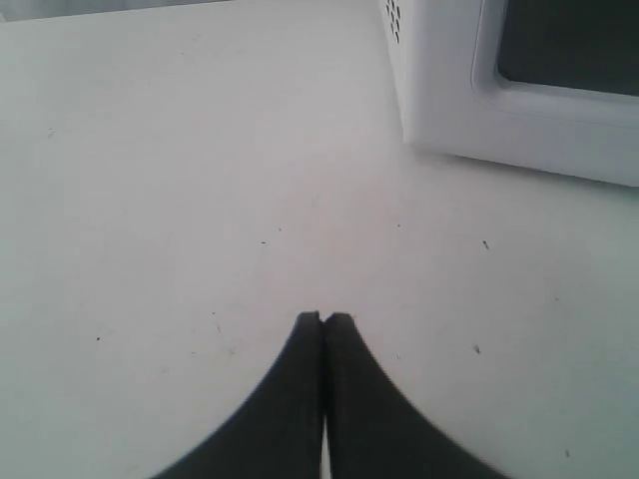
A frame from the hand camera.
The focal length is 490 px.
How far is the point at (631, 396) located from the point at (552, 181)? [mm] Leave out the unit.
162
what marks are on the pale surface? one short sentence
It has a few small dark specks scattered across it.
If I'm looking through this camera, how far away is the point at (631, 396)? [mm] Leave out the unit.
224
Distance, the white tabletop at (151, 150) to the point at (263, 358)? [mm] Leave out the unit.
235
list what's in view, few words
pale surface, white boxy object, dark gripper
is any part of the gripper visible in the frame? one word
Yes
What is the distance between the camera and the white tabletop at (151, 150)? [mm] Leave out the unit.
414
